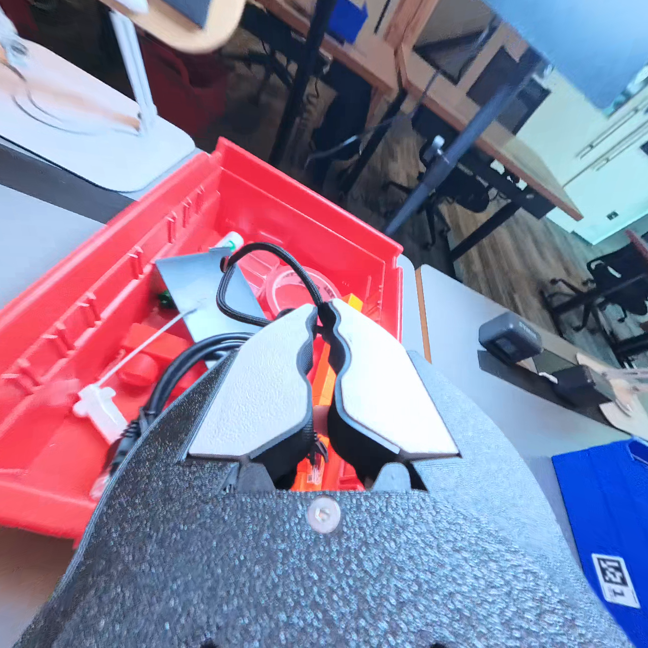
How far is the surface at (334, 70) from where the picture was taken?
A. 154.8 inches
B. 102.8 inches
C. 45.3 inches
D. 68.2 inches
C
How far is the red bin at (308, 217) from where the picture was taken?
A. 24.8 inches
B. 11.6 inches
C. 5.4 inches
B
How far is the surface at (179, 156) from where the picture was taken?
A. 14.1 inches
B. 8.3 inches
A
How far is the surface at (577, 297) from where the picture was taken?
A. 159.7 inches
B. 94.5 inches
B
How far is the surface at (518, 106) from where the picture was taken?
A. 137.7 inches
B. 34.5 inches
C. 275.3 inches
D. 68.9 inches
D
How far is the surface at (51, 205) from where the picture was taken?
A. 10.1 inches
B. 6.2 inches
A
